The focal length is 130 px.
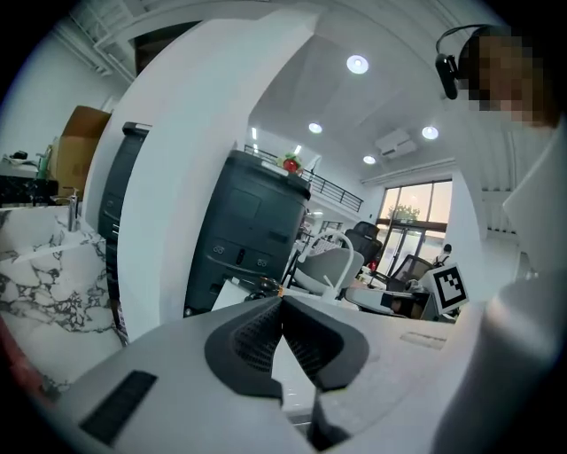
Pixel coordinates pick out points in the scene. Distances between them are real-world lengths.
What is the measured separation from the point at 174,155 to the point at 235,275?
0.587m

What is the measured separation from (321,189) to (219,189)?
6.384m

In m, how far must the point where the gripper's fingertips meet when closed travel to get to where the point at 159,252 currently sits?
0.461

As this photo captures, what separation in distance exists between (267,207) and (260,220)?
0.071m

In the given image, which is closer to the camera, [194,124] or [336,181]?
[194,124]

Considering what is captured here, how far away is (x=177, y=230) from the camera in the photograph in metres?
0.399

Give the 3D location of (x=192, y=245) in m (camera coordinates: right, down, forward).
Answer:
(-0.415, 0.083, 0.538)

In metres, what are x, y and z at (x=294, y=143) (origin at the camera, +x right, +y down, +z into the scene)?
(0.508, -3.923, 5.630)

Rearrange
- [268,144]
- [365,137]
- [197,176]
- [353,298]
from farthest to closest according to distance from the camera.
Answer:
[268,144]
[365,137]
[197,176]
[353,298]

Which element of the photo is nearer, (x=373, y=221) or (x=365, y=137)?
(x=365, y=137)

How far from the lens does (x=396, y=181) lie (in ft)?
16.037

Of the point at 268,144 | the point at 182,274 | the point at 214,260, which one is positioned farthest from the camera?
the point at 268,144

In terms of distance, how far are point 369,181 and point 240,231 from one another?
7.174 metres

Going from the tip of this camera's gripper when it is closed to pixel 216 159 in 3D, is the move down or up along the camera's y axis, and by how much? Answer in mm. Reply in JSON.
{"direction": "up", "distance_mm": 327}

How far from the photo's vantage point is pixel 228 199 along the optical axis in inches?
24.05

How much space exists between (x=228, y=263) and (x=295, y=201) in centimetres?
47.8

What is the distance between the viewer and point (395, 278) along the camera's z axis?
1.212 meters

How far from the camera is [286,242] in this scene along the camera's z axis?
720mm

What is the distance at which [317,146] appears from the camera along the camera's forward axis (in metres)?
5.742

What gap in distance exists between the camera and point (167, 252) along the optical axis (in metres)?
0.374

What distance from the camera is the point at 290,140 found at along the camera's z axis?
219.50 inches

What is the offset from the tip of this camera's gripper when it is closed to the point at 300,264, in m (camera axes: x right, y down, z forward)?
(0.114, 0.216, 0.821)

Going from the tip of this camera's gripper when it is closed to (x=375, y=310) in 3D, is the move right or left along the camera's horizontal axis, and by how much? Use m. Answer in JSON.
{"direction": "right", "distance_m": 0.127}

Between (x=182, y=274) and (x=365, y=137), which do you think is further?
(x=365, y=137)

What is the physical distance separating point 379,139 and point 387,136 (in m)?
0.409

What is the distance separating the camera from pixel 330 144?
5430 mm

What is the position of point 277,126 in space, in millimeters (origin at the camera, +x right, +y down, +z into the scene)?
(-263, -4469, 5097)
